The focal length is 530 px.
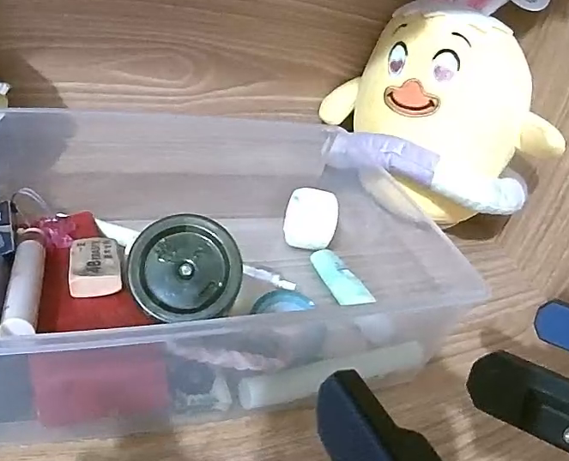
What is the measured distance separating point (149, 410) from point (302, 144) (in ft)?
0.688

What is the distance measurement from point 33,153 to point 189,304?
15.0 centimetres

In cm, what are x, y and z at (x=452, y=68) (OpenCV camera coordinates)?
(13.0, -11.6, 36.6)

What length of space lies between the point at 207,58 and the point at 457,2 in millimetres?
218

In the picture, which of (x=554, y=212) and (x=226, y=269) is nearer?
(x=226, y=269)

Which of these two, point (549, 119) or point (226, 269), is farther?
point (549, 119)

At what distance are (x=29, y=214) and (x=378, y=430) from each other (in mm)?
250

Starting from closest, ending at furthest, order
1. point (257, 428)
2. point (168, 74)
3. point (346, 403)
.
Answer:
point (346, 403) < point (257, 428) < point (168, 74)

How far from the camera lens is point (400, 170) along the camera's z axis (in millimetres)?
369

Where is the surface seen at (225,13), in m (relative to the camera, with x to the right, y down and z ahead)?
(-0.039, -0.169, 0.386)

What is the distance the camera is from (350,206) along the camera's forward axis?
1.152 ft

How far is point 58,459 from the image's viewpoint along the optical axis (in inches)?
7.33

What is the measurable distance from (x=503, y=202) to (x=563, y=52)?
15.8cm

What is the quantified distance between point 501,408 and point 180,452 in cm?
13.6

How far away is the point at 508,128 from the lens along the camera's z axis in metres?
0.372

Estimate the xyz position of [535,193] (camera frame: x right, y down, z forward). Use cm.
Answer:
(22.9, -3.2, 43.5)

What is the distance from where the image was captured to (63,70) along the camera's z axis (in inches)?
13.85

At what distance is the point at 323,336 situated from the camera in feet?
0.685

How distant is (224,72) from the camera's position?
0.419 metres

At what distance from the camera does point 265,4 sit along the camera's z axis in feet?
1.305

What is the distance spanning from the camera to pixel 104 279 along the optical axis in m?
0.227

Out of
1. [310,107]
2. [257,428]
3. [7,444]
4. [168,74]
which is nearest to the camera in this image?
[7,444]

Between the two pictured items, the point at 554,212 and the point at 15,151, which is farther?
the point at 554,212
